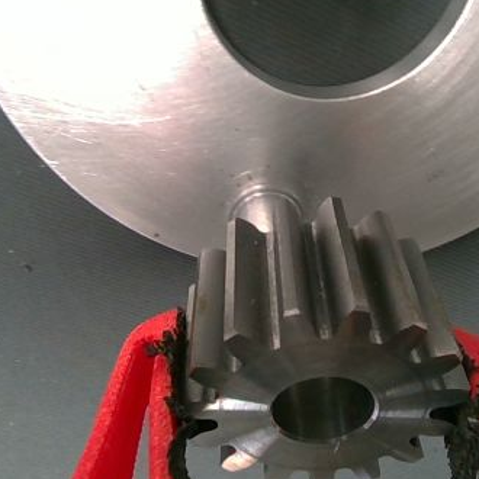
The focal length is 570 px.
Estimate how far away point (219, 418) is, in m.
0.08
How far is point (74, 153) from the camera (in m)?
0.12
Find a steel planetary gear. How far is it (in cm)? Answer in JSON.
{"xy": [322, 347], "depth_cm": 7.4}
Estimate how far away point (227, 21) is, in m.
0.11
